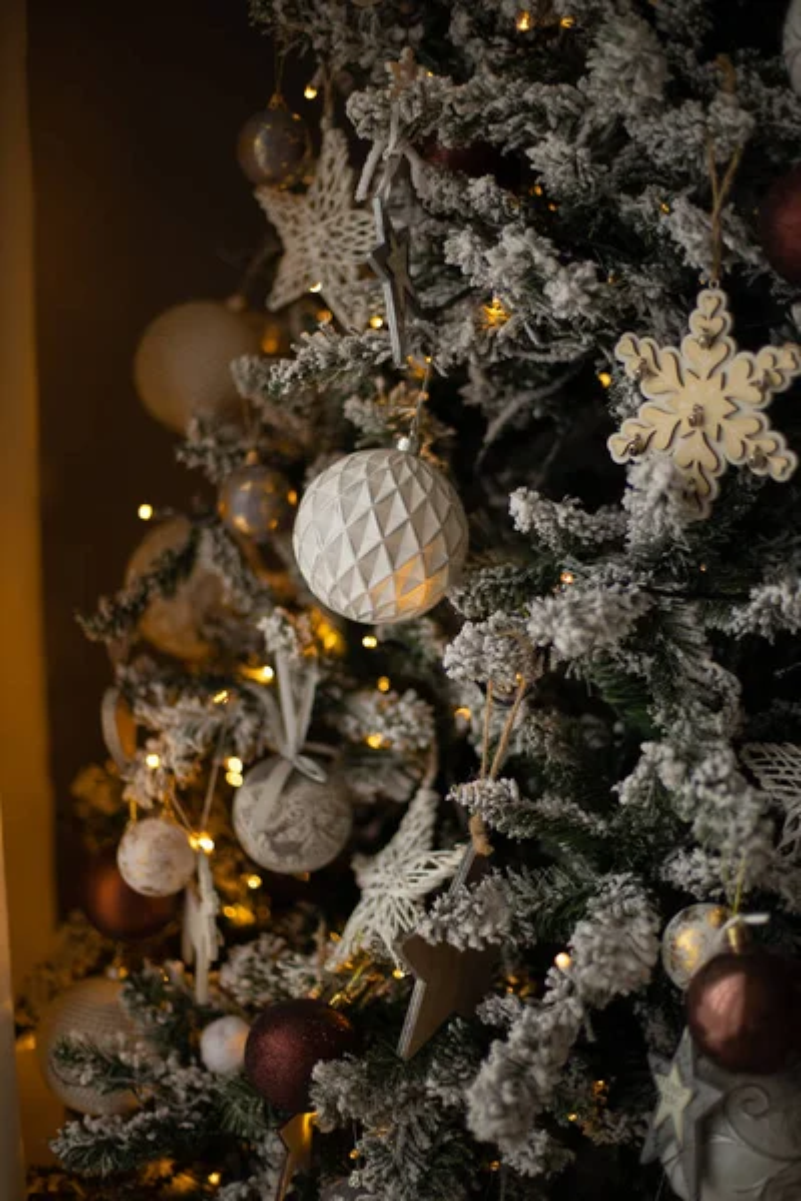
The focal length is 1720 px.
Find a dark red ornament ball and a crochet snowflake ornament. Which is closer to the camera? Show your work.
Dark red ornament ball: pixel (293, 1049), depth: about 80.6 cm
Crochet snowflake ornament: pixel (323, 237), depth: about 91.5 cm
Depths: 80.6 < 91.5
Closer: dark red ornament ball
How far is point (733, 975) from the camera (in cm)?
68.5
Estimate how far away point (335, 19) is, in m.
0.852
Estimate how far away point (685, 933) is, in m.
0.741
